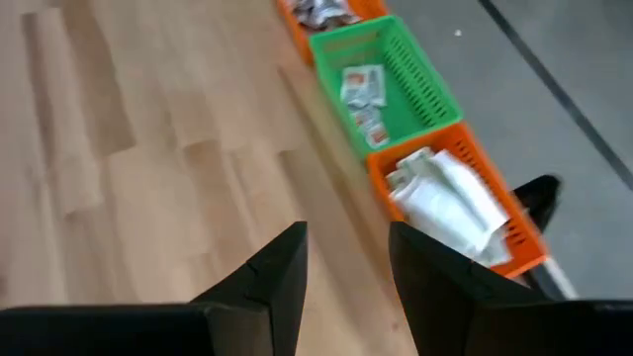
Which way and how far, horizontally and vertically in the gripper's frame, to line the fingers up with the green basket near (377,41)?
right by 5.5 cm and up by 7.5 cm
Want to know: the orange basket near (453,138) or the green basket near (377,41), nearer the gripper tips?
orange basket
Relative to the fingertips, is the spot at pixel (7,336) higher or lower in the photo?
lower
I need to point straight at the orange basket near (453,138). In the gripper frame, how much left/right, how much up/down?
right by 12.6 cm and down by 2.4 cm
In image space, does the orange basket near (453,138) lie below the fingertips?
no
